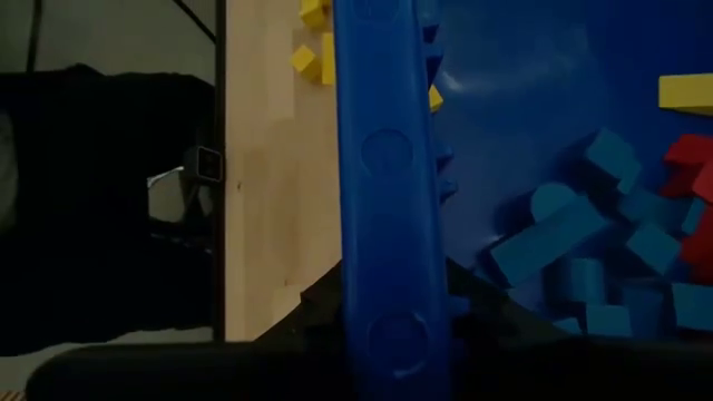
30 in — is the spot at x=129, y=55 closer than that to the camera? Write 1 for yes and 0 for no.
0

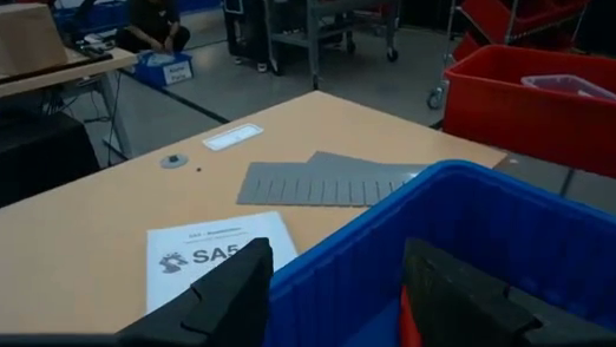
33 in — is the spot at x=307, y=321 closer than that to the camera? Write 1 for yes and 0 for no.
1

